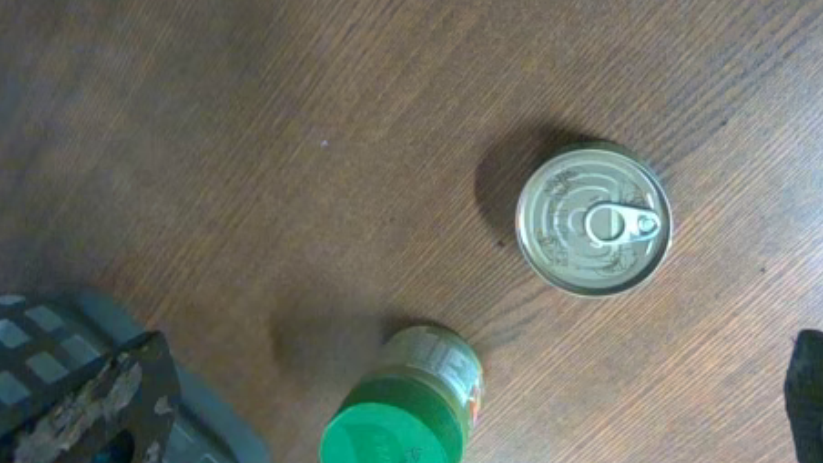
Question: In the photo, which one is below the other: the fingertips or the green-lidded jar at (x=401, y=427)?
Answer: The green-lidded jar at (x=401, y=427).

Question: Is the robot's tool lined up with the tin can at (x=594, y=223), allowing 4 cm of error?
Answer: No.

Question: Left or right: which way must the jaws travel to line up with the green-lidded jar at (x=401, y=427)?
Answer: Left.

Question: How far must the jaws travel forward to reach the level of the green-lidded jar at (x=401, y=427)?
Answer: 12.3 cm.

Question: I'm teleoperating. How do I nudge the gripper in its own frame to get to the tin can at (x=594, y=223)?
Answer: Right 5.2 cm; down 8.4 cm; forward 17.7 cm.

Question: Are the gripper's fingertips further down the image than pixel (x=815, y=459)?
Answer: No.

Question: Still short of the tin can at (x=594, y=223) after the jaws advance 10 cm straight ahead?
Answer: Yes.

